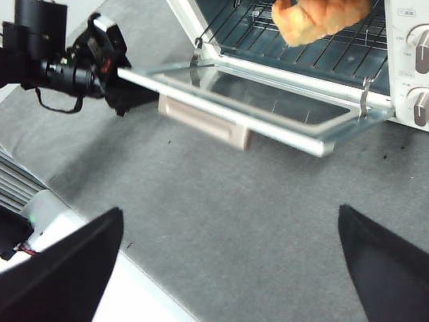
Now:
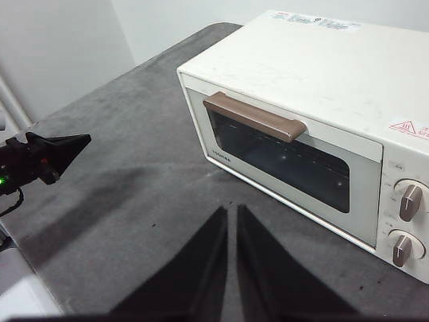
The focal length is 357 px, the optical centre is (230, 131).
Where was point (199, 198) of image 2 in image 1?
hidden
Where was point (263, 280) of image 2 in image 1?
on the gripper
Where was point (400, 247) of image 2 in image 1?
[420, 105]
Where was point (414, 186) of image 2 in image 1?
out of view
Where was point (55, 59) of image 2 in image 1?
hidden
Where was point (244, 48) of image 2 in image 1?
out of view
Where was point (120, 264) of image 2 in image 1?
[145, 183]
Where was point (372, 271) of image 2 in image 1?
[394, 139]
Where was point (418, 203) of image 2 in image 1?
out of view
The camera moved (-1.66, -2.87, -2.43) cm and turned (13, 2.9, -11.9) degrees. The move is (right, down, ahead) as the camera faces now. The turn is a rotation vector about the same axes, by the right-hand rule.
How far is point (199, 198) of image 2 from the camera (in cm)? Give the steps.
In image 1: hidden, so can't triangulate
Depth by eye ≈ 57.1 cm
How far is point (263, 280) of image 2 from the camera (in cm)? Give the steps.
In image 1: it moves with the camera, so can't triangulate
Depth by eye ≈ 7.7 cm
